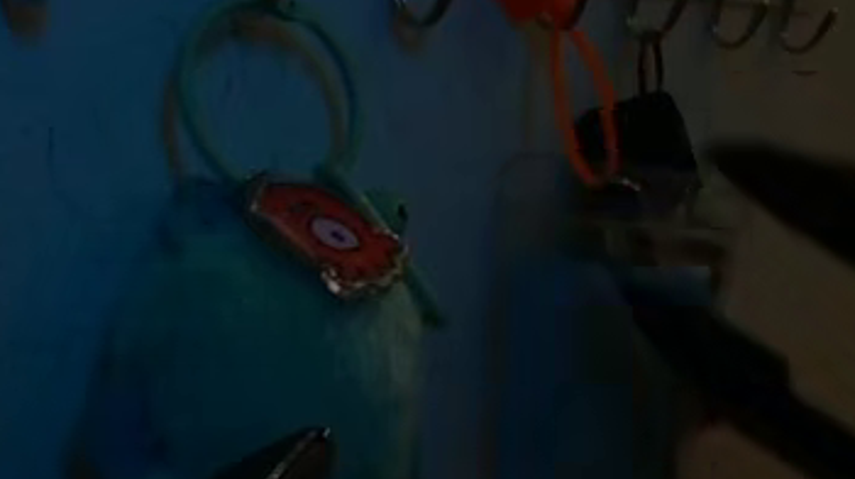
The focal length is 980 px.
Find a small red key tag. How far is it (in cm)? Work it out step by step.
Location: (355, 257)
Edge pixels: (249, 185), (390, 282)
Span in the image = √((390 - 249)² + (282 - 185)²) = 171 px
Real span ≈ 3.0 cm
Depth = focal length × real span / span in the image = 980 × 3.0 / 171 = 17.2 cm
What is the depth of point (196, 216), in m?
0.170
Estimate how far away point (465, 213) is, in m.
0.241
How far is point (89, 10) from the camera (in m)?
0.171
